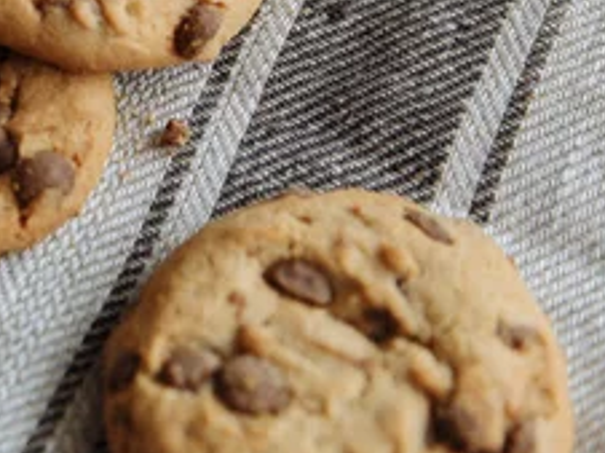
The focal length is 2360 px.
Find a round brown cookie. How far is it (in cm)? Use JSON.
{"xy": [341, 406], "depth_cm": 30.1}
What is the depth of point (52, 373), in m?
0.320
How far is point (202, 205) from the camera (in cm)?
33.2
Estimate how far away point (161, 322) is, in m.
0.308
